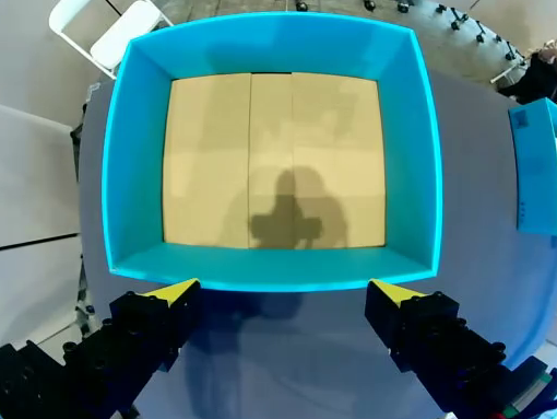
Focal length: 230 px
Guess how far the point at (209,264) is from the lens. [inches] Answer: 10.3 in
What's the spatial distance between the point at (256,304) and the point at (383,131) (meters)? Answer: 0.344 m
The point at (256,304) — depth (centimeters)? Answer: 35.4 cm
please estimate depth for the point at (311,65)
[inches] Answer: 11.7 in
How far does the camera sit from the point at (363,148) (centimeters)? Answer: 33.0 cm
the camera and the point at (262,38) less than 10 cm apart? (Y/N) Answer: N
